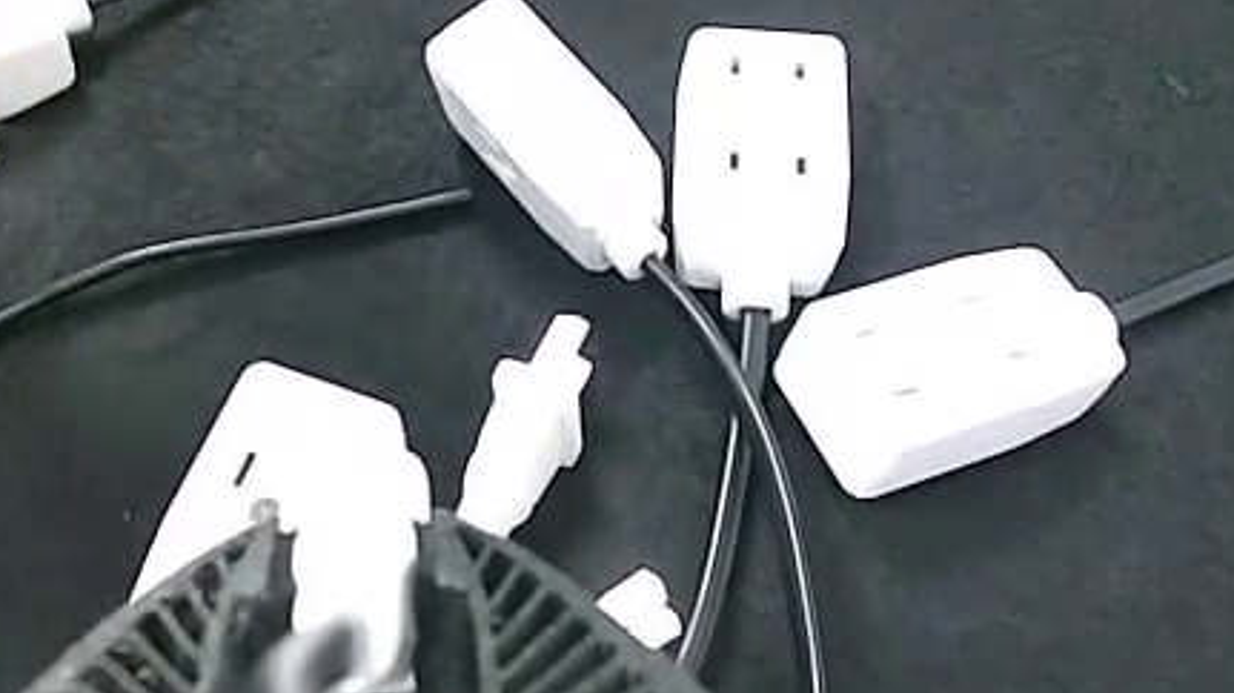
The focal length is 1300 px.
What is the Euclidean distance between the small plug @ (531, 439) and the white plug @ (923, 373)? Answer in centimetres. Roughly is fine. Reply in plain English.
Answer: The actual distance between the small plug @ (531, 439) and the white plug @ (923, 373) is close to 6 centimetres.
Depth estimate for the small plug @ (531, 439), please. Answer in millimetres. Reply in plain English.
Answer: The small plug @ (531, 439) is at a depth of 206 millimetres.
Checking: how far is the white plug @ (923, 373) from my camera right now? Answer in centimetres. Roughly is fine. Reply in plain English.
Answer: The white plug @ (923, 373) appears at a camera distance of 20 centimetres.
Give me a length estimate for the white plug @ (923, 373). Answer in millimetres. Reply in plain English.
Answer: The maximum extent of the white plug @ (923, 373) is roughly 51 millimetres.
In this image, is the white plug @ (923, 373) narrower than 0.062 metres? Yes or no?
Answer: yes
